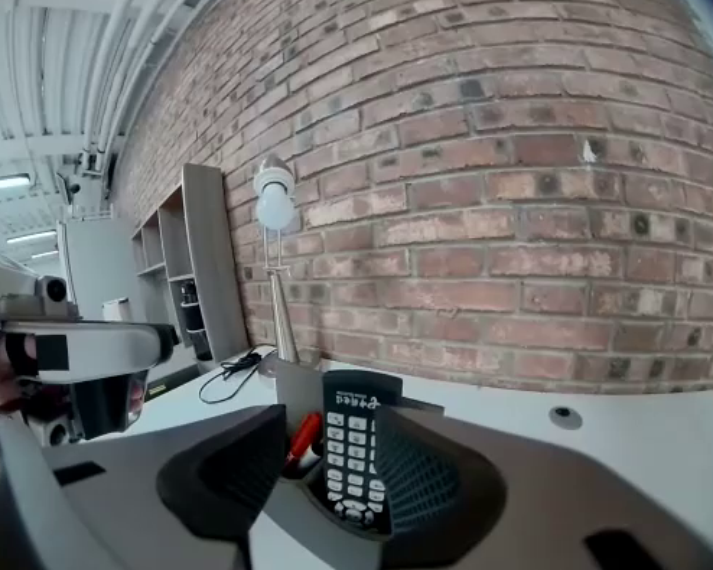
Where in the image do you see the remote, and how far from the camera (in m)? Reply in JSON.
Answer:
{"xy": [355, 458], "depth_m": 0.116}

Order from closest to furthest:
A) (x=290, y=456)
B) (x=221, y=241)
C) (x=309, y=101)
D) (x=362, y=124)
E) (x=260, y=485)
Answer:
(x=260, y=485) < (x=290, y=456) < (x=362, y=124) < (x=309, y=101) < (x=221, y=241)

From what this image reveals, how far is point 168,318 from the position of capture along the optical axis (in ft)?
3.439

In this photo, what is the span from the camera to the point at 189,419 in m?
0.295

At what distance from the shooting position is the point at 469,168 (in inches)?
12.99

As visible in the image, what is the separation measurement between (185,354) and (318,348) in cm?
46.9

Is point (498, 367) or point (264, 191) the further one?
point (498, 367)

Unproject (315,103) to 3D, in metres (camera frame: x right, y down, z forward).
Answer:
(-0.080, -0.418, 0.423)

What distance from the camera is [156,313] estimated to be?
0.986 metres

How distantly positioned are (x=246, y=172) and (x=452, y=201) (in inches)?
21.56

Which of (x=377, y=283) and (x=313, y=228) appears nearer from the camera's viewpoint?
(x=377, y=283)

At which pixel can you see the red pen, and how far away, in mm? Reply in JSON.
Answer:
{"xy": [300, 440], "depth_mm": 158}

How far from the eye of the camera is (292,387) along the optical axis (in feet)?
0.619

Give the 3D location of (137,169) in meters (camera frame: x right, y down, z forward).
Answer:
(-1.629, -0.950, 1.108)

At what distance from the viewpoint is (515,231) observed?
0.317 metres

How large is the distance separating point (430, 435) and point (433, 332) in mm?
356

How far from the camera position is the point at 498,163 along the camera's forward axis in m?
0.309

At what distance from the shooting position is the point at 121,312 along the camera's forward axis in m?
0.675

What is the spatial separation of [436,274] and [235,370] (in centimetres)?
49.1
